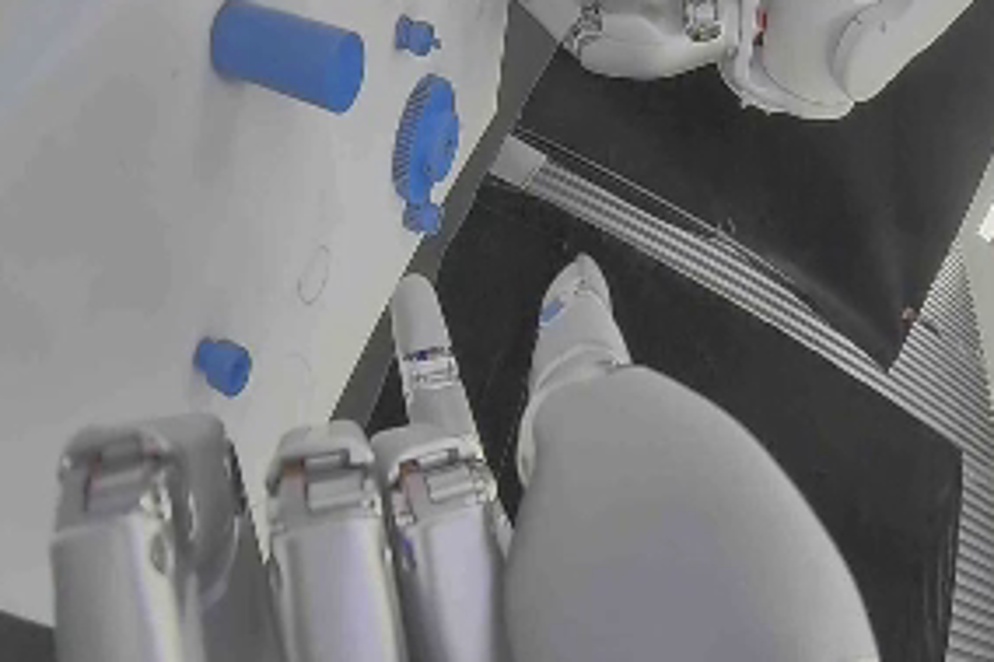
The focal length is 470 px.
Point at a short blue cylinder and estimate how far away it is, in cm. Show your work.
Position in the image: (316, 64)
Edges: (275, 89), (299, 19)
Size in pixels = √((299 - 275)² + (89 - 19)²) = 74 px
Real size ≈ 1.4 cm
Distance = focal length · real size / size in pixels = 470 · 1.4 / 74 = 8.9 cm
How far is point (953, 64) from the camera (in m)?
0.698
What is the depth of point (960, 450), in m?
1.067
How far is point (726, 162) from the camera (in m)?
1.023
